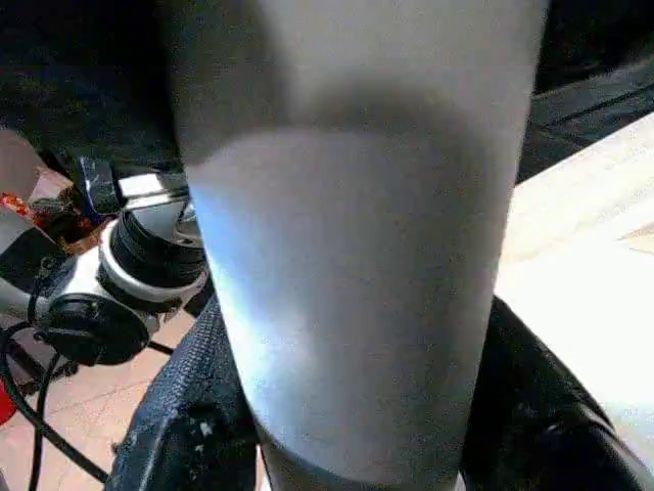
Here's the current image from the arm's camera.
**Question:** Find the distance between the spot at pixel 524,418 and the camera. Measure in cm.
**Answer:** 6.6

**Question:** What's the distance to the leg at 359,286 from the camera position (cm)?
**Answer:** 5.1

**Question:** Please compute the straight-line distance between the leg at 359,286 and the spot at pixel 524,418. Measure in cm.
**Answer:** 4.0

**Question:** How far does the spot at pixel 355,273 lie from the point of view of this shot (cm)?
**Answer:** 5.0

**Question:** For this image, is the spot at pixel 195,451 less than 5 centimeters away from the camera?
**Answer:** No.

